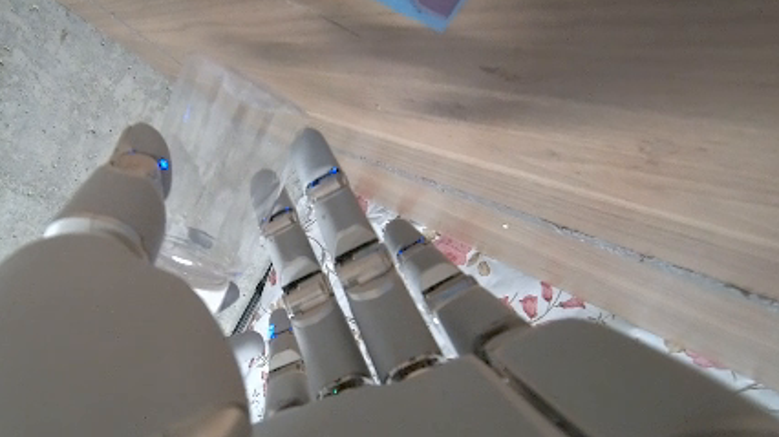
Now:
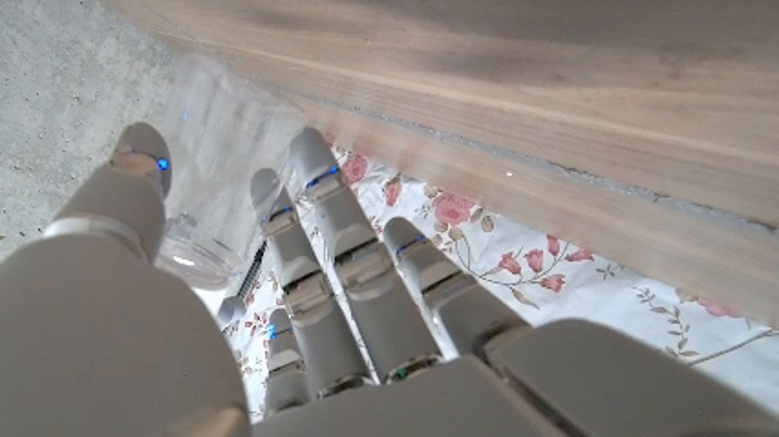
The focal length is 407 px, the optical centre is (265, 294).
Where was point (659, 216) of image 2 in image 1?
[645, 274]
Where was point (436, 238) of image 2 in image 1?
hidden
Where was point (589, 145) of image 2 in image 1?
[580, 209]
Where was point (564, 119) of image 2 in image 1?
[556, 186]
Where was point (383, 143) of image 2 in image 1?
[383, 188]
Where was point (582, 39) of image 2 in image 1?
[572, 126]
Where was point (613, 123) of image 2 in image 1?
[601, 193]
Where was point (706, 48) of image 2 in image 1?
[678, 145]
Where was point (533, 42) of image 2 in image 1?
[529, 124]
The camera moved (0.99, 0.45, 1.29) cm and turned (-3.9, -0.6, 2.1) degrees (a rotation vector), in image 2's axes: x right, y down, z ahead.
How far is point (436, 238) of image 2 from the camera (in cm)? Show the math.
Match in image 1: hidden, so can't triangulate
Estimated depth ≈ 60.1 cm
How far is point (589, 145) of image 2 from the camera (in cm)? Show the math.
Match in image 1: (580, 209)
Lens distortion: small, but non-square pixels can throw off triangulation
Estimated depth ≈ 19.7 cm
